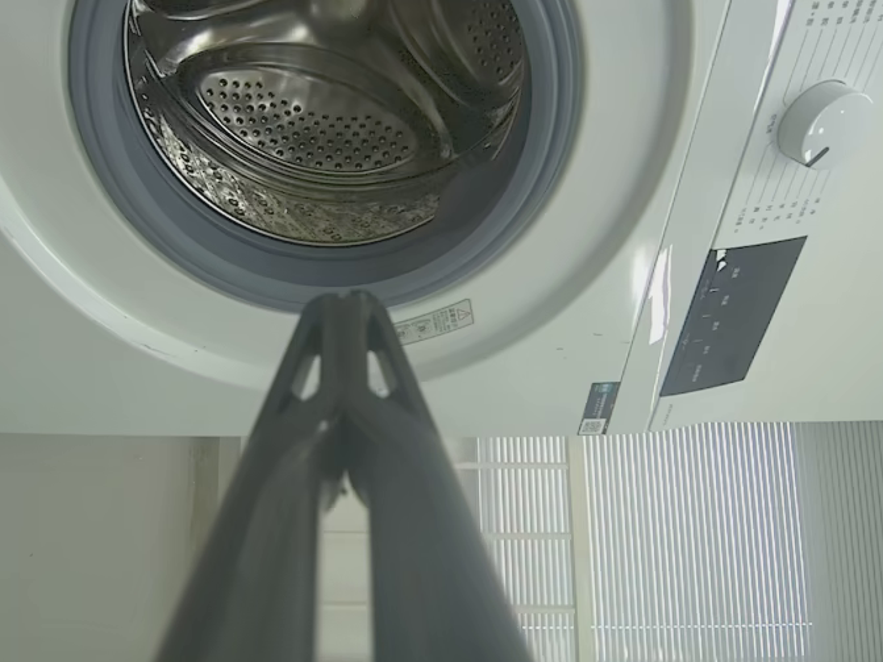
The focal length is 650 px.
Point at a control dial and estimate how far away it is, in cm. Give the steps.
Pixel: (824, 124)
Endpoints: (802, 163), (847, 86)
Size in the image = sqrt((847 - 802)^2 + (163 - 86)^2) = 89 px
Actual size ≈ 5.5 cm
Distance = focal length * actual size / size in the image = 650 * 5.5 / 89 = 40.2 cm
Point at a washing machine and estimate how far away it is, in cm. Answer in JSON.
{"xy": [23, 80], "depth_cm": 42.7}
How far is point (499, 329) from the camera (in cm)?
52.9
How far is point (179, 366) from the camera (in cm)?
54.2
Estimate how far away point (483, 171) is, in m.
0.469
